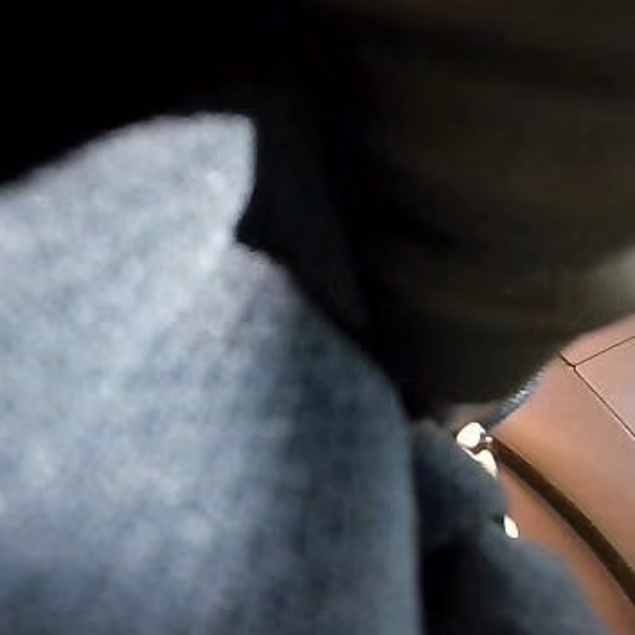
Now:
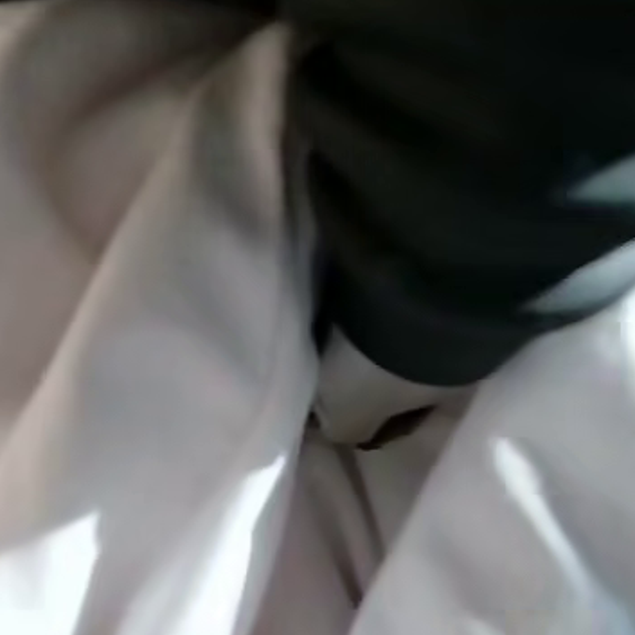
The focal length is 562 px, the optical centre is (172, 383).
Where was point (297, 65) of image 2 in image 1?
moved
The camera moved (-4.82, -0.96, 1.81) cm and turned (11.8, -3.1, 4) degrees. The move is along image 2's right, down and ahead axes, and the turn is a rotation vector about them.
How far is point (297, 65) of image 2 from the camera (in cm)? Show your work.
Match in image 1: it moved, so can't triangulate
Depth ≈ 7.3 cm
